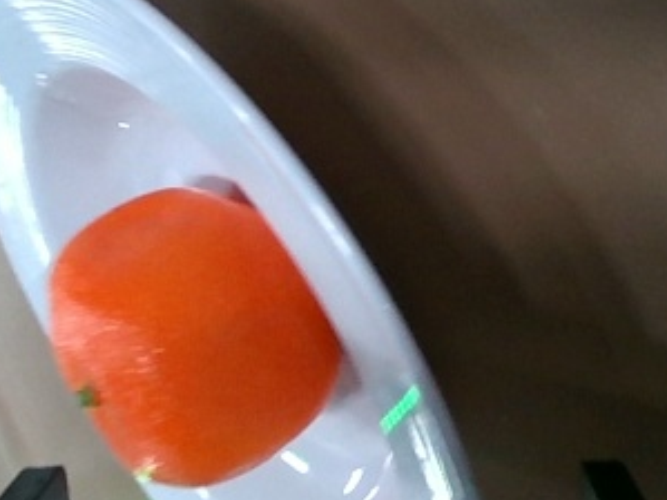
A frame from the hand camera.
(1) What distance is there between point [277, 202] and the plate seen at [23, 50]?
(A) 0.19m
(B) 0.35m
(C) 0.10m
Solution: C
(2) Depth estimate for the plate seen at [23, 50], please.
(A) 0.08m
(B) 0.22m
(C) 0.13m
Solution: B
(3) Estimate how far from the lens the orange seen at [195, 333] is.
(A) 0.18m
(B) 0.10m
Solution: A
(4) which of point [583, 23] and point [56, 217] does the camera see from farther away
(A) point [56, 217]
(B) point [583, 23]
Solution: A
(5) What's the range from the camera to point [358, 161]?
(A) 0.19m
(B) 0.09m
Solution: A
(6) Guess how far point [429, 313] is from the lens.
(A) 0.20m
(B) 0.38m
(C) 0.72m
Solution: A
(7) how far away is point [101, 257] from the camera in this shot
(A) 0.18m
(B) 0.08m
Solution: A
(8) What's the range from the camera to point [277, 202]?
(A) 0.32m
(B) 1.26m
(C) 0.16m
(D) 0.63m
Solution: C
